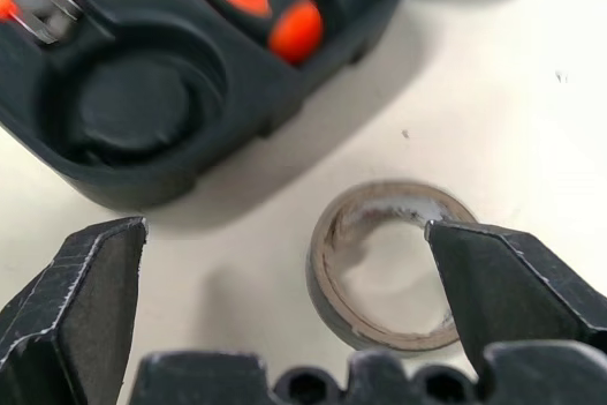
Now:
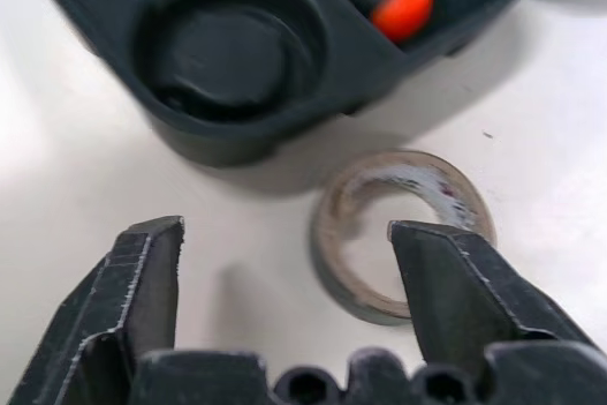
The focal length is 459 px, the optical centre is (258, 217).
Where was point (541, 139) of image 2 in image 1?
[457, 126]
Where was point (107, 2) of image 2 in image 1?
[9, 74]
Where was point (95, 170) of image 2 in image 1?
[22, 237]
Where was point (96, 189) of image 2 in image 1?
[25, 256]
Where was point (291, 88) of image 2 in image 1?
[198, 122]
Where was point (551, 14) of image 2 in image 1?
[443, 11]
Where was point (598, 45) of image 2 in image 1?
[493, 32]
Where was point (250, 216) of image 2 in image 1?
[182, 254]
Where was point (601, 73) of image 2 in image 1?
[501, 56]
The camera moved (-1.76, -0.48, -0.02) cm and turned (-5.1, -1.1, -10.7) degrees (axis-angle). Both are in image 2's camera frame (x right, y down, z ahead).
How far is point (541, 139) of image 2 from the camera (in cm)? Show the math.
Match in image 1: (457, 126)
Lens distortion: small
With the camera's turn undone = (457, 126) rotated by (5.1, 1.1, 10.7) degrees = (489, 123)
Disparity in x = 489 - 541 = -52 px
Pixels from centre = 489 - 258 = 231 px
Depth = (focal length * move right - pixels from centre * move ahead) / disparity = (459 * (-1.76) - 231 * (-0.02)) / (-52) = (-807.84 - (-4.62)) / (-52) = -803.22 / (-52) = 15.4 cm
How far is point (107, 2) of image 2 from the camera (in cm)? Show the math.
Match in image 1: (9, 74)
Lens distortion: small
With the camera's turn undone = (9, 74) rotated by (5.1, 1.1, 10.7) degrees = (47, -15)
Disparity in x = 47 - 107 = -60 px
Pixels from centre = 47 - 258 = -211 px
Depth = (focal length * move right - pixels from centre * move ahead) / disparity = (459 * (-1.76) - (-211) * (-0.02)) / (-60) = (-807.84 - 4.22) / (-60) = -812.06 / (-60) = 13.5 cm
